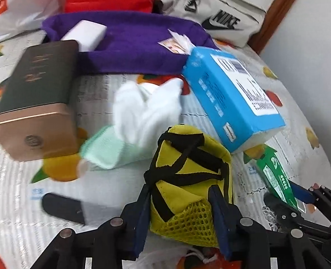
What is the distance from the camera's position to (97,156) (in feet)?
0.45

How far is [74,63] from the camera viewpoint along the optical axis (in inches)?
5.81

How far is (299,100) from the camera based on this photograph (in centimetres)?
49.5

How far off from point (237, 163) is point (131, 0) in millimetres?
418

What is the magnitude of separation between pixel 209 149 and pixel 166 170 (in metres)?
0.05

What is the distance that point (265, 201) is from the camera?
17.8 centimetres

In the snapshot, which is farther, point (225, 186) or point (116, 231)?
point (225, 186)

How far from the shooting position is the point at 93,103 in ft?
0.64

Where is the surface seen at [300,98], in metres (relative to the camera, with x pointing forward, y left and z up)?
(0.488, -0.493, 0.144)

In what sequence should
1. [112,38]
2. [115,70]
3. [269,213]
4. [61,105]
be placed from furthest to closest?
[112,38] → [115,70] → [269,213] → [61,105]

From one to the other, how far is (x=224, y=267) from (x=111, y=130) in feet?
0.56

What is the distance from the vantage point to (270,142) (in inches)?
9.78

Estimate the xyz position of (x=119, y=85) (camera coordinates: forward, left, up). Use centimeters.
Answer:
(22.3, 6.3, 6.6)

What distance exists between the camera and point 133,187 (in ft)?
0.50

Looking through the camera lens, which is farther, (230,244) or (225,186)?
(225,186)

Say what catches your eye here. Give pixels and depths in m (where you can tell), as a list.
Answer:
- mint cloth (105, 150): 0.137 m
- yellow mesh pouch (192, 175)
- purple towel (139, 45): 0.292 m

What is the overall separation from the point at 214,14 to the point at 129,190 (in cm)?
46.6

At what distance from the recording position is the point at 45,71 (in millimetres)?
123
